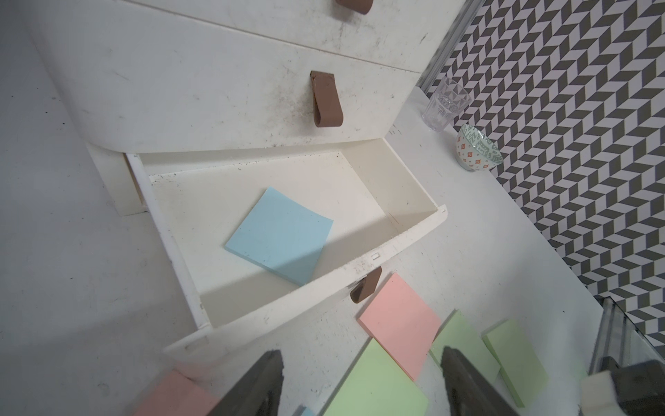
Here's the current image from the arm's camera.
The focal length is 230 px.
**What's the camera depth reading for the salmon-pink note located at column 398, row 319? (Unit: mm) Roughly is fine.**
253 millimetres.

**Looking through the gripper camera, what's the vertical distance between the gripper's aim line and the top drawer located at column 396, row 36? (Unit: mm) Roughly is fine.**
Looks like 128 millimetres up.

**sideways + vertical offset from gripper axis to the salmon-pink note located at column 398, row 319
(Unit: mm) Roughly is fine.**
You'd move 49 millimetres to the right and 113 millimetres down.

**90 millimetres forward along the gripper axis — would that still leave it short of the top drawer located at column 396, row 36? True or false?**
true

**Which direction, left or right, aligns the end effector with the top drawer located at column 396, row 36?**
I'd say right.

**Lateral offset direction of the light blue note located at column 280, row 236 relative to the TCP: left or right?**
The answer is left.

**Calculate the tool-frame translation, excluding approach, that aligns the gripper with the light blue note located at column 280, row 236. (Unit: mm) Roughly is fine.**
In the gripper frame, pointing the fingers straight at the light blue note located at column 280, row 236 calls for a shift of 73 millimetres to the left and 30 millimetres down.

